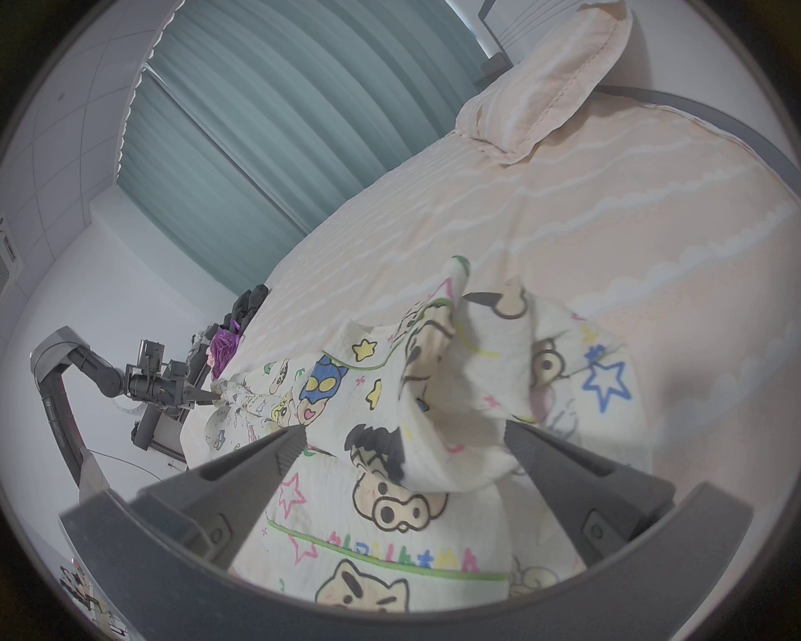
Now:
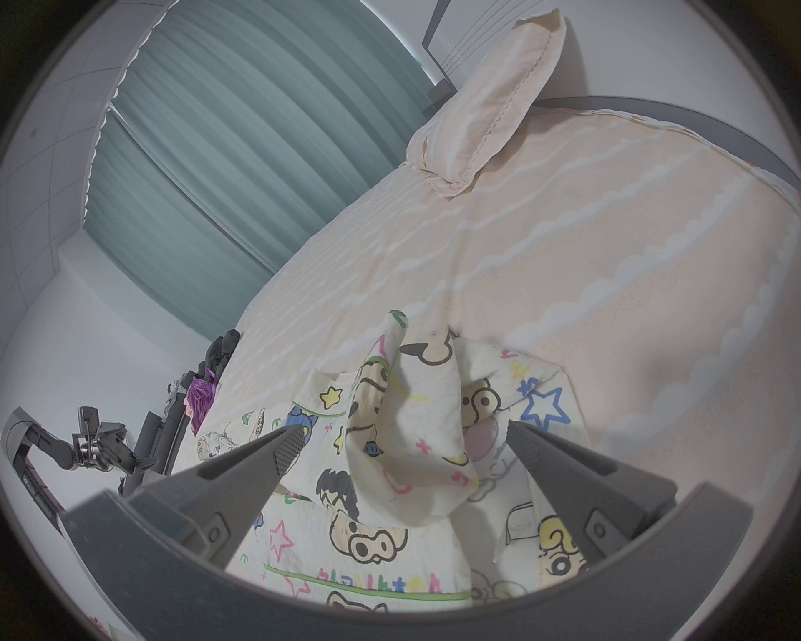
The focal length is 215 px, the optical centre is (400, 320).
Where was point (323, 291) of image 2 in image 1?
[361, 249]
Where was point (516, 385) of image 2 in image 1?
[584, 350]
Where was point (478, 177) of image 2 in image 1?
[536, 149]
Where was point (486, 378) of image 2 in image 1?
[552, 339]
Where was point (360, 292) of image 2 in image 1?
[404, 249]
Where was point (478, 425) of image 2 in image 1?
[535, 390]
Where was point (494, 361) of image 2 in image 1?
[565, 321]
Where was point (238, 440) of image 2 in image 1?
[256, 389]
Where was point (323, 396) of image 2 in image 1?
[355, 348]
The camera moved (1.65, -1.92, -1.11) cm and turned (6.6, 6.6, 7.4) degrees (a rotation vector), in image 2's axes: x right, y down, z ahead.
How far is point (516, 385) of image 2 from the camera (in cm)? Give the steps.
Same point in image 1: (584, 350)
Lens distortion: too large to triangulate
Estimated depth ≈ 9.5 cm
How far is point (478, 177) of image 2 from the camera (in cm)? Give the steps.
Same point in image 1: (536, 149)
Lens distortion: too large to triangulate
Estimated depth ≈ 29.2 cm
